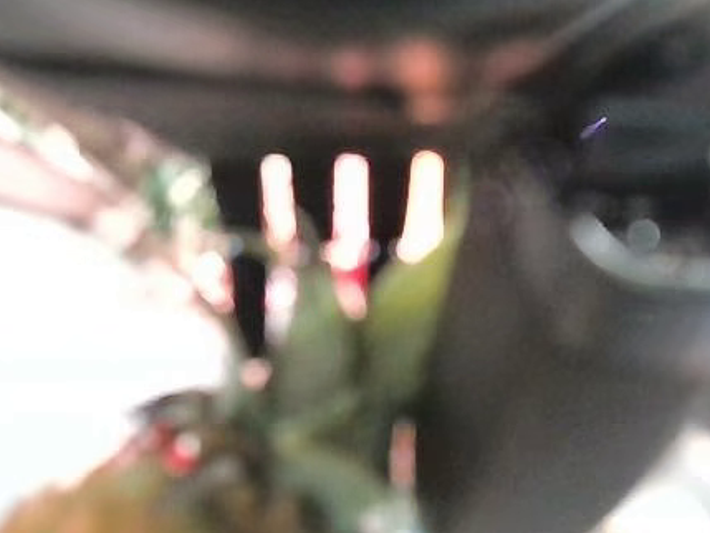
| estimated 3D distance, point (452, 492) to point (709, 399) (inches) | 1.5 |
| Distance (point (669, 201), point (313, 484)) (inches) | 3.0 |
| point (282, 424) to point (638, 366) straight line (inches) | 2.7 |
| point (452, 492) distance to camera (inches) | 3.0 |
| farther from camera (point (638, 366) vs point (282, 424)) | point (282, 424) |
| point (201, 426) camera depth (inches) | 4.4 |
